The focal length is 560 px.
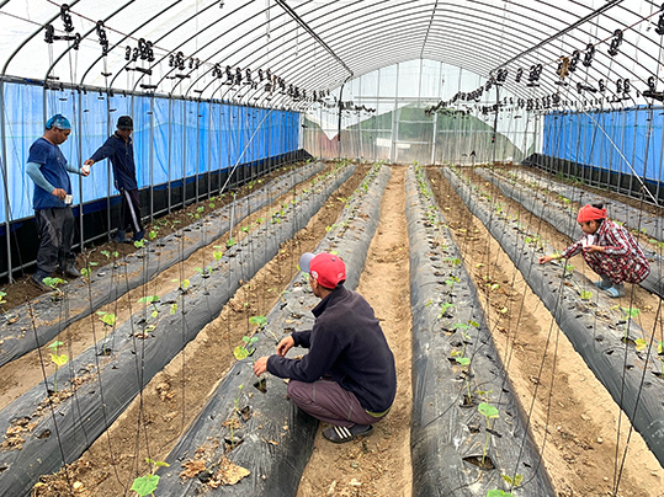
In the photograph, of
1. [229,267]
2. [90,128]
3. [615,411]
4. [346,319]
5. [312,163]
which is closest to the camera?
[346,319]

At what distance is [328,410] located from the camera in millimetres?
3645

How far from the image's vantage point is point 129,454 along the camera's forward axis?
3755 millimetres

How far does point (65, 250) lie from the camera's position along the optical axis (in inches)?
261

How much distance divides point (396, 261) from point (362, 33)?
11.0 m

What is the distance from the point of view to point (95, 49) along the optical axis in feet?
28.3

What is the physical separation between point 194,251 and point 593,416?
616cm

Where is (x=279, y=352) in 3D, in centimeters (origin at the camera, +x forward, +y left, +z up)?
(386, 37, -72)

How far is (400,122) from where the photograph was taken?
87.0ft

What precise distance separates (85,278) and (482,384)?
4882 mm

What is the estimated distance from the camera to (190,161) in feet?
42.6

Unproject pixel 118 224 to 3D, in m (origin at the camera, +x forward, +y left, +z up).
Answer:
(9.40, 3.61, 0.41)

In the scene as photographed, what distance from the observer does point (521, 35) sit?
16140 millimetres

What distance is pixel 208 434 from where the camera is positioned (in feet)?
11.1

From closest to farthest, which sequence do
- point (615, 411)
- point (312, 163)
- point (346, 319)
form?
1. point (346, 319)
2. point (615, 411)
3. point (312, 163)

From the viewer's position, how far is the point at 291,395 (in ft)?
12.1

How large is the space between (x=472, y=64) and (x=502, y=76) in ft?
40.7

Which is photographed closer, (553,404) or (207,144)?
(553,404)

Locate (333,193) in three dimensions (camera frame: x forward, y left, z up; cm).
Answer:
(1603, -3, 157)

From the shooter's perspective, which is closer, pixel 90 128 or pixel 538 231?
pixel 90 128

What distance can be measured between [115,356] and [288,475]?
2000 mm

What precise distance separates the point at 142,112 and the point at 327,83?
15478mm

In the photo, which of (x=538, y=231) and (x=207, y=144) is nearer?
(x=538, y=231)
